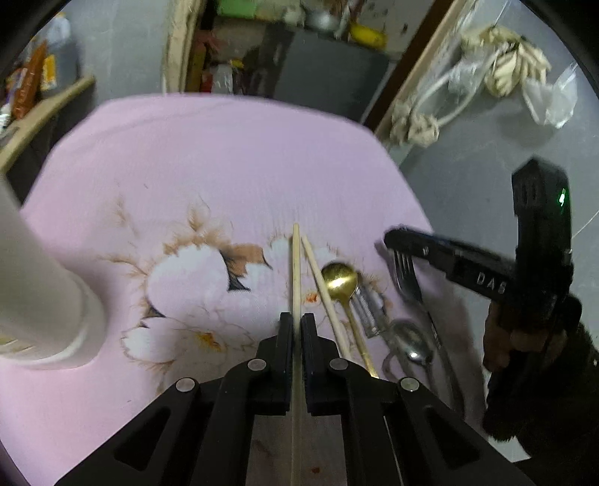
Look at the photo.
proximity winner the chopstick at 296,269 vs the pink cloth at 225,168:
chopstick
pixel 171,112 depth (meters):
0.20
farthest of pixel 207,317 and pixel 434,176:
pixel 434,176
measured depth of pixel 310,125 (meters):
0.27
